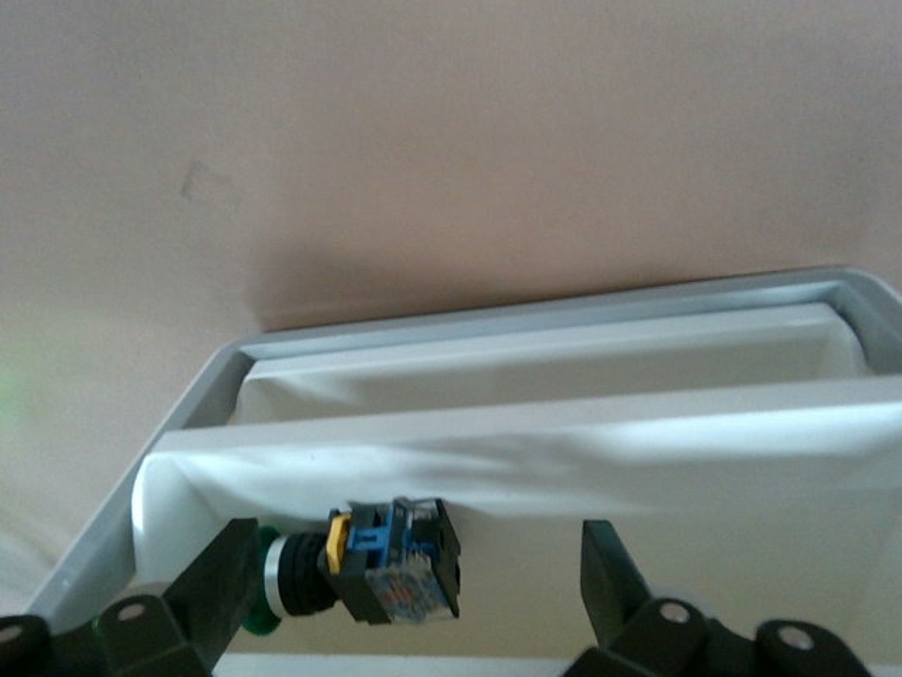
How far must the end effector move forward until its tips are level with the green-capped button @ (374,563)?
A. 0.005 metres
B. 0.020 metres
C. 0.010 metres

B.

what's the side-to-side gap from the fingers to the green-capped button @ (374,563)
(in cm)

Left 1.7 centimetres

